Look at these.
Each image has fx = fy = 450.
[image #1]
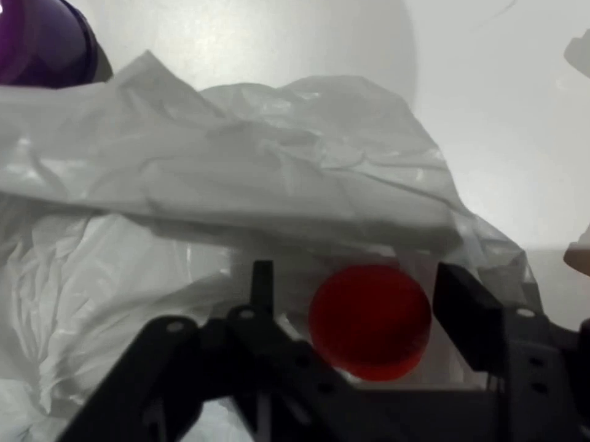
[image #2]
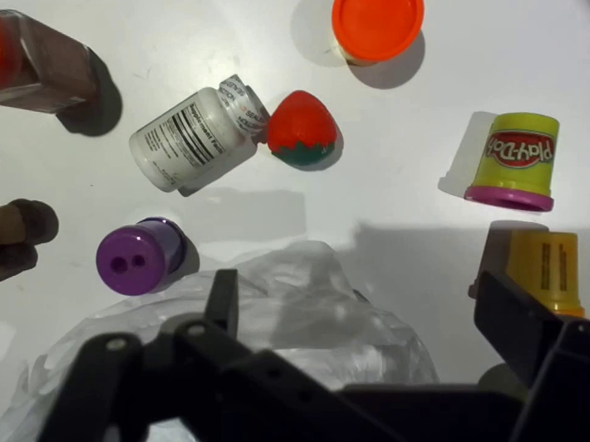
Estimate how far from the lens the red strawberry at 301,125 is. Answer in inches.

approx. 10.7 in

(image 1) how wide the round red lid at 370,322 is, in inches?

approx. 1.8 in

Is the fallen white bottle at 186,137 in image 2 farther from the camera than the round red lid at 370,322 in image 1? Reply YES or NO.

YES

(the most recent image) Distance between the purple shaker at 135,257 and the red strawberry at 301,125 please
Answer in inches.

approx. 5.2 in

